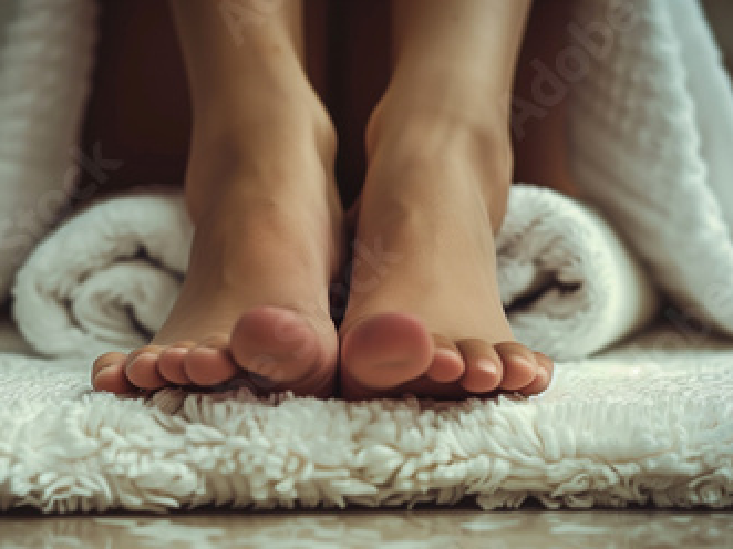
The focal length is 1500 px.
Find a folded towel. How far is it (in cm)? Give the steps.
Position in the image: (156, 240)
Opposite edges: (18, 275), (643, 275)
Apparent size = 643 - 18 = 625 px
Physical size ≈ 33.0 cm
Distance from the camera = focal length × physical size / apparent size = 1500 × 33.0 / 625 = 79.2 cm
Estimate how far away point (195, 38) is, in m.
0.77
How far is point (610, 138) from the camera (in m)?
0.84
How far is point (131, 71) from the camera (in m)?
0.89
